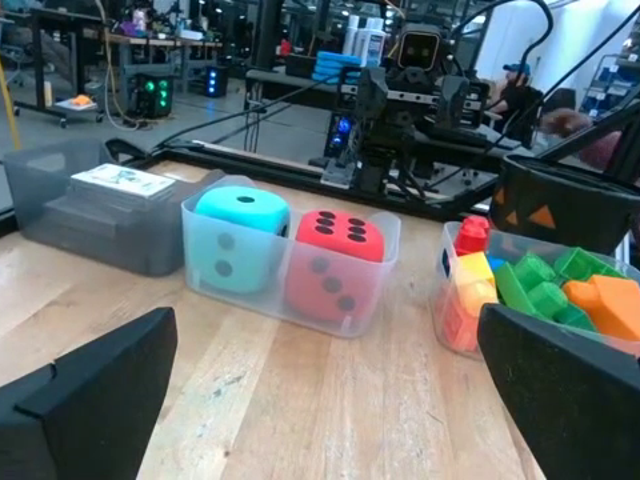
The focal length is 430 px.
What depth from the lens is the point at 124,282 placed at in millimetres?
391

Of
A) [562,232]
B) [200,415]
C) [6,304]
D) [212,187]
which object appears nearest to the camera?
[200,415]

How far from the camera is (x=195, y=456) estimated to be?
24.7 cm

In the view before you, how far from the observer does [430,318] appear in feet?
1.47

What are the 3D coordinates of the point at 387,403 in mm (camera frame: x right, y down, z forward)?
(49, 121, 324)

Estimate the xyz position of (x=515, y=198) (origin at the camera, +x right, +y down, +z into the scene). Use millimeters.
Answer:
(249, -54, 575)

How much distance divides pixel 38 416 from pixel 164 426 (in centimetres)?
23.3

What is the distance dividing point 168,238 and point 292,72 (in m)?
0.92

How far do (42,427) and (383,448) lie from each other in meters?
0.27

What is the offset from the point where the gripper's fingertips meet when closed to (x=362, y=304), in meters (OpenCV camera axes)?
(0.034, 0.035, 0.260)

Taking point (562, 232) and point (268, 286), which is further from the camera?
point (562, 232)

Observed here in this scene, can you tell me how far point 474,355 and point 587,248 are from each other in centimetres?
26.4

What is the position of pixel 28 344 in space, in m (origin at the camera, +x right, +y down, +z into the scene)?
(-0.211, 0.076, 0.294)

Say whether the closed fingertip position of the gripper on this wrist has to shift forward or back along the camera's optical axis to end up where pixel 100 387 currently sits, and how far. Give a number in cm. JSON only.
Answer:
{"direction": "back", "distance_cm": 4.1}

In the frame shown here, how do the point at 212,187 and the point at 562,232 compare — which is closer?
the point at 212,187

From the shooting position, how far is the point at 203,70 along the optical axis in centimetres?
575.2

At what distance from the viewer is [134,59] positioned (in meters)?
4.91

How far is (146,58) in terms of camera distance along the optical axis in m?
4.96

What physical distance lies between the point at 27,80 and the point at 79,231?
5250mm

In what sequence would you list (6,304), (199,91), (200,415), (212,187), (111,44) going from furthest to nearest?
(199,91)
(111,44)
(212,187)
(6,304)
(200,415)

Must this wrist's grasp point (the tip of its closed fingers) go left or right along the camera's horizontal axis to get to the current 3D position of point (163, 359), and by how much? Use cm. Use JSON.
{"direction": "left", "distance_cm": 3.7}

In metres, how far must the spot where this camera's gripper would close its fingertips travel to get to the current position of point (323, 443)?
0.20

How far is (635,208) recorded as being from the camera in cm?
53.4

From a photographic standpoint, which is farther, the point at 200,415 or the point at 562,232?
the point at 562,232

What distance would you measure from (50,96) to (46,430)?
5.20 meters

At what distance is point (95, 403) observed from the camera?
0.07 m

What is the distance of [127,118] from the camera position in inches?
181.43
